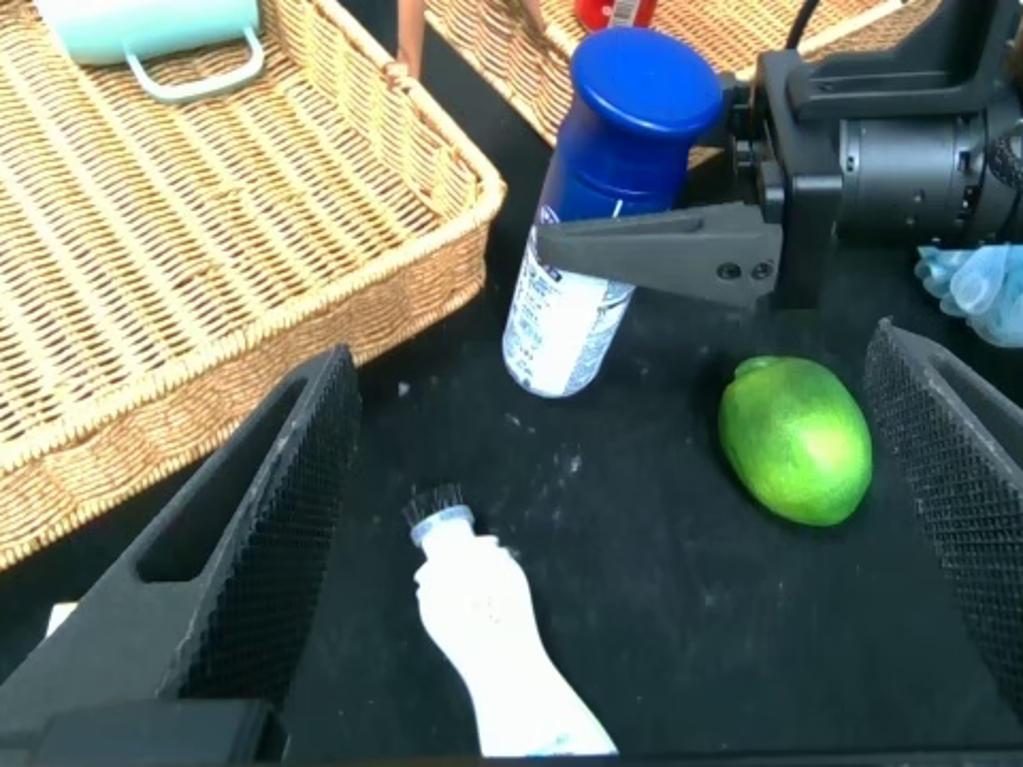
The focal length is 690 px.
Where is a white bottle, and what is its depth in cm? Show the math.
Pixel: (538, 723)
Edge pixels: (451, 661), (534, 618)
Apparent size = √((534 − 451)² + (661 − 618)²) = 93 px
True size ≈ 3.5 cm
Depth = focal length × true size ÷ apparent size = 690 × 3.5 ÷ 93 = 26.0 cm
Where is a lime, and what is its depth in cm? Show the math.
Pixel: (793, 427)
Edge pixels: (794, 358), (794, 520)
Apparent size = 520 − 358 = 162 px
True size ≈ 7.4 cm
Depth = focal length × true size ÷ apparent size = 690 × 7.4 ÷ 162 = 31.5 cm
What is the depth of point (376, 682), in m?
0.270
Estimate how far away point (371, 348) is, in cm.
33.1
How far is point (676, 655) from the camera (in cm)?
29.7
